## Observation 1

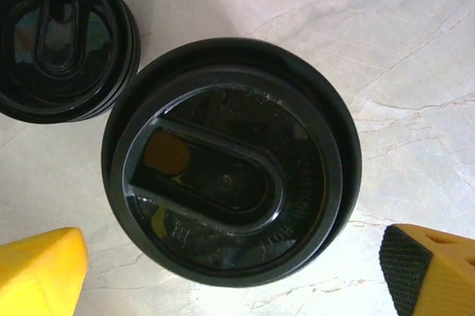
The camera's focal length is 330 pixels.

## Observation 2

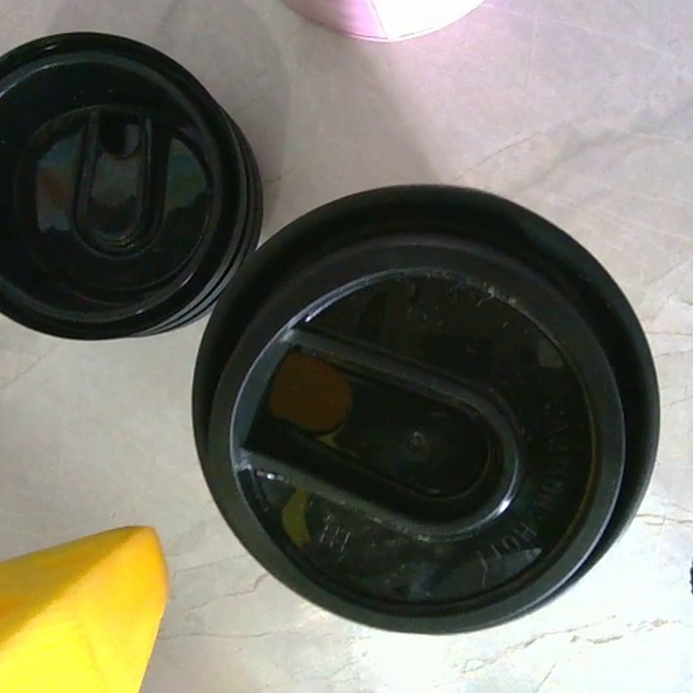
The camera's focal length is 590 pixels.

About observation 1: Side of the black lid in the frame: left.
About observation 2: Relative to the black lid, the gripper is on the right.
